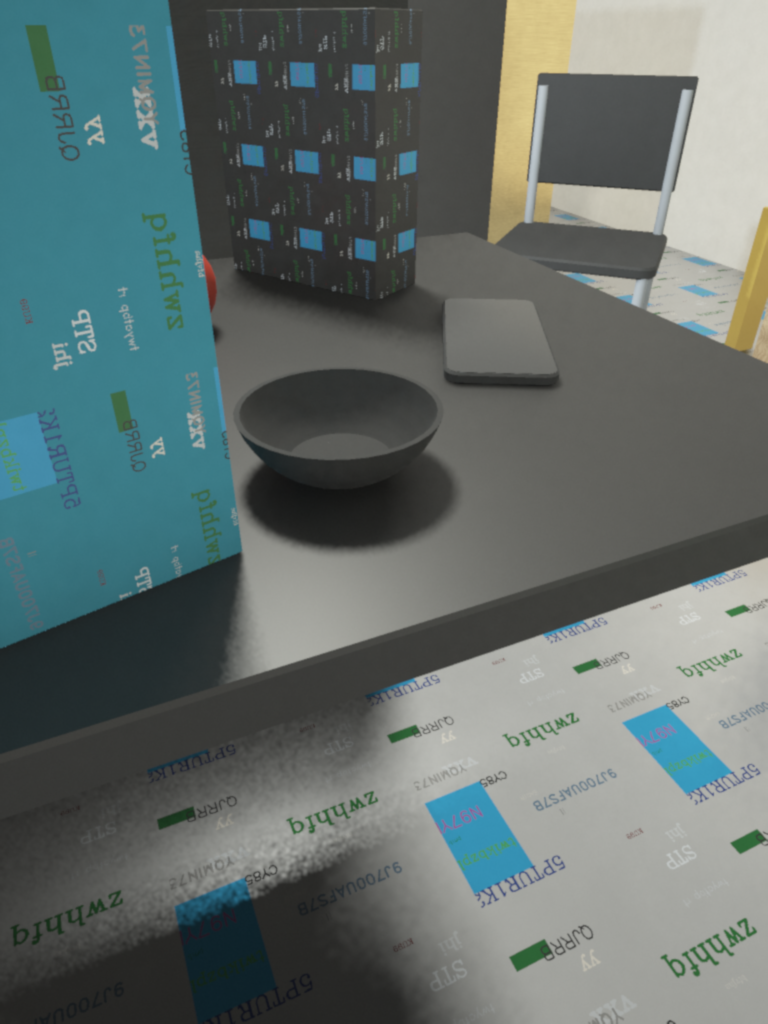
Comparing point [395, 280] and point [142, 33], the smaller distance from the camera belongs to point [142, 33].
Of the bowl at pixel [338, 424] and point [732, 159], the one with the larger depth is point [732, 159].
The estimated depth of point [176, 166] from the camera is 225mm.
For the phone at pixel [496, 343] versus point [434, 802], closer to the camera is the phone at pixel [496, 343].
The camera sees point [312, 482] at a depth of 337mm.
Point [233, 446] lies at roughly 395mm from the camera.
